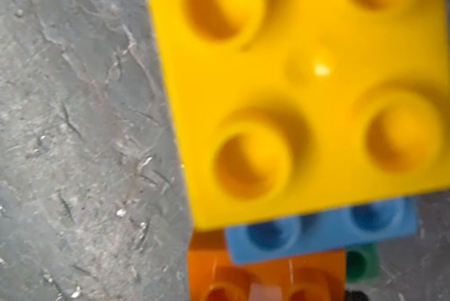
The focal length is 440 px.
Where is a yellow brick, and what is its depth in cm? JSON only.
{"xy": [299, 4], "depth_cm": 4.8}
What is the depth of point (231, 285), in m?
0.09
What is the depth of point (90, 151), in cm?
15.1
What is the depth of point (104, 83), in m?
0.15
